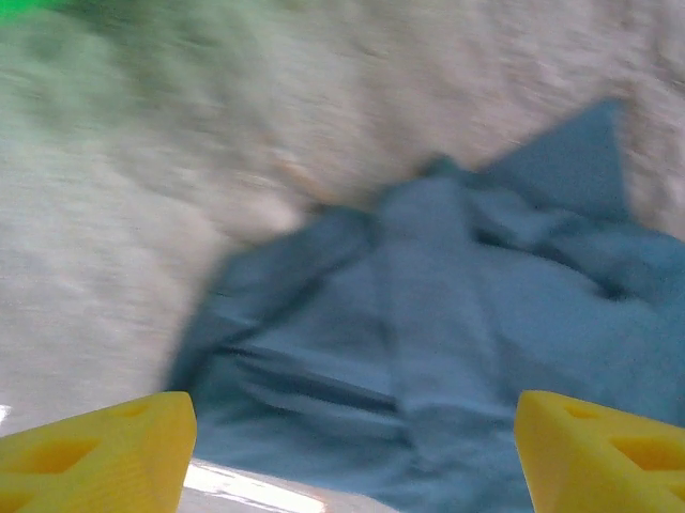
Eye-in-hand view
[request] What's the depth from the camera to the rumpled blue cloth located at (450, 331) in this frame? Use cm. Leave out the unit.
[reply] 25.5
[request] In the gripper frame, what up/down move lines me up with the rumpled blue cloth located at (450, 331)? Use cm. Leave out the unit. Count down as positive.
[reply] 7.9
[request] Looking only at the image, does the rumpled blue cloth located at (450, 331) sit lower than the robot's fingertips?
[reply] no
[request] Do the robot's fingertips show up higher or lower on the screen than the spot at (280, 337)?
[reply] lower
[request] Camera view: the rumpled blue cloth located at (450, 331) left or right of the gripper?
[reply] right
